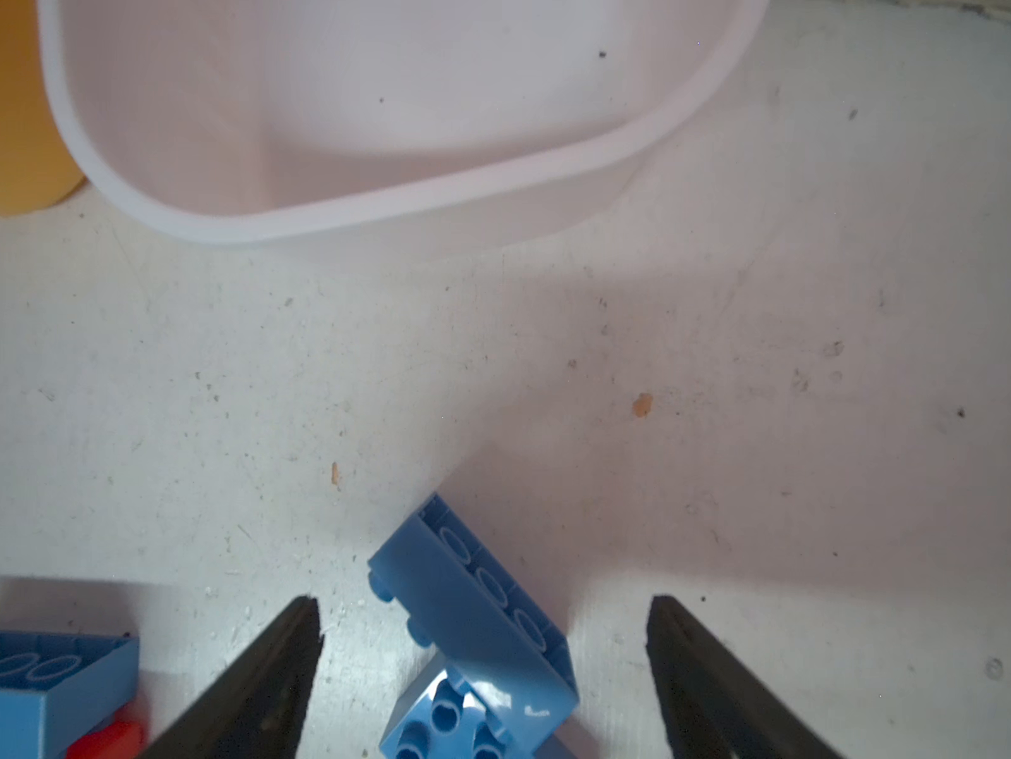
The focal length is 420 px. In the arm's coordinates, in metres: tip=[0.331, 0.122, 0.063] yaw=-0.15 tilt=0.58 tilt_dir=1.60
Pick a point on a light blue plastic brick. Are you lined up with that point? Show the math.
Light blue plastic brick: pixel (470, 610)
Going straight down, the gripper lands at: (483, 575)
Error right in the picture ~ -0.003 m
Error up in the picture ~ -0.008 m
Picture right, in the arm's axes = (cos(yaw), sin(yaw)) = (cos(-0.15), sin(-0.15)) = (0.989, -0.149)
Picture up, in the arm's axes = (-sin(yaw), cos(yaw)) = (0.149, 0.989)
Move = error right * picture right + error up * picture up = -0.003 * (0.989, -0.149) + (-0.008) * (0.149, 0.989) = (-0.004, -0.007) m
Target = tip + move = (0.331, 0.122) + (-0.004, -0.007) = (0.327, 0.115) m
Distance to move = sqrt((-0.004)**2 + (-0.007)**2) = 0.008 m
Lined up (within 0.02 m)? 0.008 < 0.02, so yes
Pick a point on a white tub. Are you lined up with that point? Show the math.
White tub: pixel (423, 124)
Going straight down, the gripper lands at: (483, 575)
Error right in the picture ~ -0.021 m
Error up in the picture ~ 0.140 m
Picture right, in the arm's axes = (cos(yaw), sin(yaw)) = (cos(-0.15), sin(-0.15)) = (0.989, -0.149)
Picture up, in the arm's axes = (-sin(yaw), cos(yaw)) = (0.149, 0.989)
Move = error right * picture right + error up * picture up = -0.021 * (0.989, -0.149) + 0.140 * (0.149, 0.989) = (0.000, 0.142) m
Target = tip + move = (0.331, 0.122) + (0.000, 0.142) = (0.331, 0.264) m
Distance to move = sqrt(0.000**2 + 0.142**2) = 0.142 m
Lined up (within 0.02 m)? 0.142 >= 0.02, so no
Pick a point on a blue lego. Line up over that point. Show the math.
Blue lego: pixel (2, 697)
Going straight down, the gripper lands at: (483, 575)
Error right in the picture ~ -0.147 m
Error up in the picture ~ -0.037 m
Picture right, in the arm's axes = (cos(yaw), sin(yaw)) = (cos(-0.15), sin(-0.15)) = (0.989, -0.149)
Picture up, in the arm's axes = (-sin(yaw), cos(yaw)) = (0.149, 0.989)
Move = error right * picture right + error up * picture up = -0.147 * (0.989, -0.149) + (-0.037) * (0.149, 0.989) = (-0.151, -0.015) m
Target = tip + move = (0.331, 0.122) + (-0.151, -0.015) = (0.180, 0.107) m
Distance to move = sqrt((-0.151)**2 + (-0.015)**2) = 0.152 m
Lined up already (within 0.02 m)? 0.152 >= 0.02, so no
